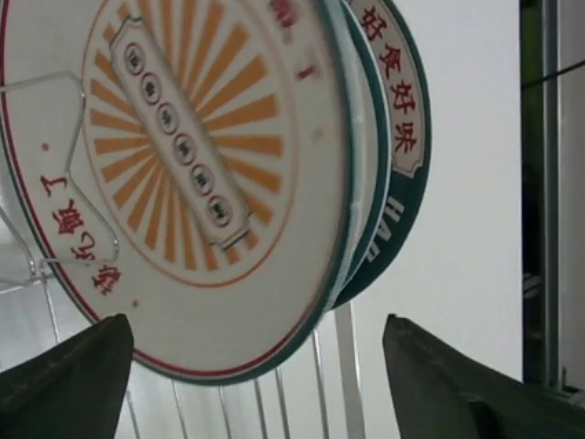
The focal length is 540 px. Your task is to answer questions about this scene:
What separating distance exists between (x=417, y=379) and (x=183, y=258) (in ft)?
0.342

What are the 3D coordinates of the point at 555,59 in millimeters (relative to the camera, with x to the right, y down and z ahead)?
(361, -218, 763)

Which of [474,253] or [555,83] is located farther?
[555,83]

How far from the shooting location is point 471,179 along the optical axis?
547mm

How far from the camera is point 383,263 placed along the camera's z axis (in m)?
0.234

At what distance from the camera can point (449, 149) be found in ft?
1.704

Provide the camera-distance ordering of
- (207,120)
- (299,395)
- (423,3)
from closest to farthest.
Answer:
(207,120), (299,395), (423,3)

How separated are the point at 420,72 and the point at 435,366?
0.465 ft

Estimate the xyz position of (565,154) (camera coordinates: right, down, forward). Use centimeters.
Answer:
(39.0, -9.2, 78.6)

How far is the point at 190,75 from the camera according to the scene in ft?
0.573

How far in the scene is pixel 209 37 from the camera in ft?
0.546

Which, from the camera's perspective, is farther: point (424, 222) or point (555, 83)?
point (555, 83)

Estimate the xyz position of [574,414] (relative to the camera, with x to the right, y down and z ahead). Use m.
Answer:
(0.041, 0.028, 0.076)

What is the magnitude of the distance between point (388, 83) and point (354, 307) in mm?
261

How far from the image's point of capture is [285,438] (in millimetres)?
411

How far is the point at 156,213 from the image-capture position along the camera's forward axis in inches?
7.73

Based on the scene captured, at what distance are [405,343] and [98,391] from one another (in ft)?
0.234

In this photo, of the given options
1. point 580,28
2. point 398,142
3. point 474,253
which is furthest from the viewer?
point 580,28

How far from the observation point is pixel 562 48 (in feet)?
2.514

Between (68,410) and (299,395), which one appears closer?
(68,410)

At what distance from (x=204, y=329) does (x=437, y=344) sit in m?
0.098

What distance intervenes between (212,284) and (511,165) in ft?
1.619

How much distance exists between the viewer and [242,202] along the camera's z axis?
0.561ft
